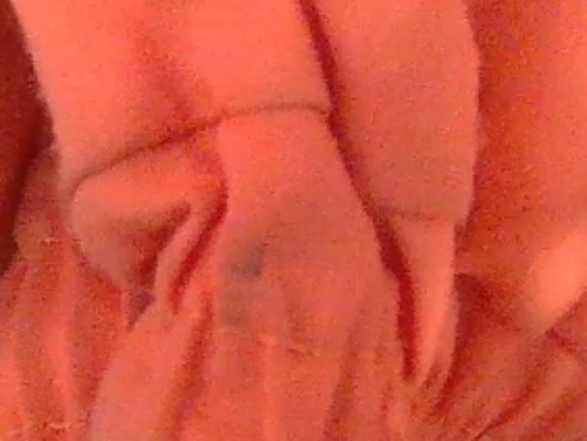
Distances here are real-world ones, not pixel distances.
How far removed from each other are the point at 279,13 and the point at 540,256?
0.130ft

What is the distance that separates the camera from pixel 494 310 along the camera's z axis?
0.086 meters

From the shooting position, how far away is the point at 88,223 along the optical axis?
6.1cm

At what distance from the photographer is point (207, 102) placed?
59 mm

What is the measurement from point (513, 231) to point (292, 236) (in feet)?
0.108

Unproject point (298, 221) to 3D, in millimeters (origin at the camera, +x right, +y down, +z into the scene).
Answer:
(0, 0, 58)

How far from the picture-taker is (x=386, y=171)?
0.210 feet

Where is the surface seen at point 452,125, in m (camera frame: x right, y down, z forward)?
(0.013, -0.007, 0.065)

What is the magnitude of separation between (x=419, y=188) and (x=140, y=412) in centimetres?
2.8

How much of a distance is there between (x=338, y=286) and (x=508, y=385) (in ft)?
0.126

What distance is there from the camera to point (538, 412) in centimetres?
8.9

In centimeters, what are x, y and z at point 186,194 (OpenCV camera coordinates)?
(-0.8, -0.2, 5.9)

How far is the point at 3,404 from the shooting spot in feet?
0.238

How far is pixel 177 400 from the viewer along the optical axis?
5.7cm

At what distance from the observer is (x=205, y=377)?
0.057 meters

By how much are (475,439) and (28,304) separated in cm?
5.0

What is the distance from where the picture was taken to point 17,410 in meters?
0.071
